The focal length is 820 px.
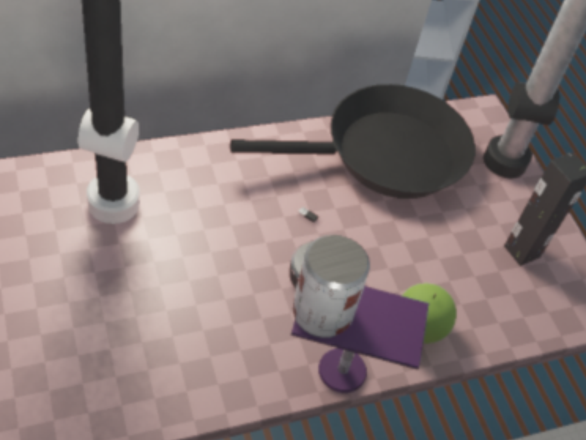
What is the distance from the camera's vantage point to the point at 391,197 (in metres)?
1.30

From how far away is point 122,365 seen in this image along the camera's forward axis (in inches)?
42.00

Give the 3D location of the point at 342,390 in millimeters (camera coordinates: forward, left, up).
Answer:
(1076, -66, -223)

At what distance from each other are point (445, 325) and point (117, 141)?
497 mm

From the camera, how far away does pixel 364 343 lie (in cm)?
97.1

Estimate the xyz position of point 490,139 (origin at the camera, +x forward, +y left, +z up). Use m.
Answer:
(1.372, -0.329, 0.133)

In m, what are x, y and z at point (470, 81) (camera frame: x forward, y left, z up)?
(2.879, -0.619, 0.482)

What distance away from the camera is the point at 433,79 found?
2.77 metres

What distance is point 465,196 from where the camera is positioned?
1328 mm

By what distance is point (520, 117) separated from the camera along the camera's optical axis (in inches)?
49.92

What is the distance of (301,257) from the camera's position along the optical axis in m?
1.17

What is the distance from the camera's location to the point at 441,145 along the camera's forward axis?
1.39m

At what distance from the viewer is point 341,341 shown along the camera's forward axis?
0.97 meters
